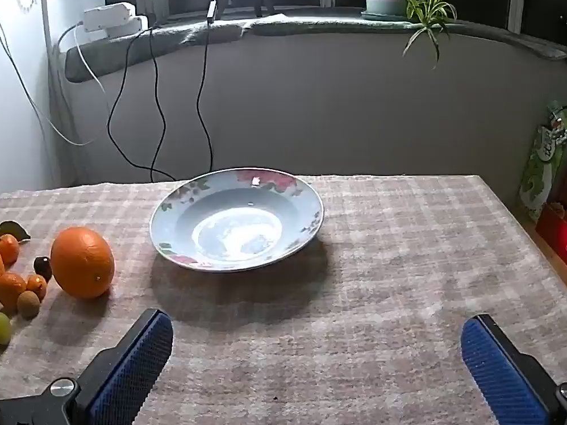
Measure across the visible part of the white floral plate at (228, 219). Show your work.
Actual size ≈ 17.5 cm
Edges: (150, 230), (323, 209)
Size in pixels = √((323 - 150)² + (230 - 209)²) = 174 px
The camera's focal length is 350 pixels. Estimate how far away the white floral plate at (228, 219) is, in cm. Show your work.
Depth = focal length · actual size / size in pixels = 350 · 17.5 / 174 = 35.2 cm
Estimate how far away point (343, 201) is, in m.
0.423
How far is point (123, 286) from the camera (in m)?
0.299
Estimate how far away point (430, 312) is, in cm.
27.8
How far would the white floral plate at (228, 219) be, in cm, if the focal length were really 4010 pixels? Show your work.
Depth = focal length · actual size / size in pixels = 4010 · 17.5 / 174 = 403.3 cm
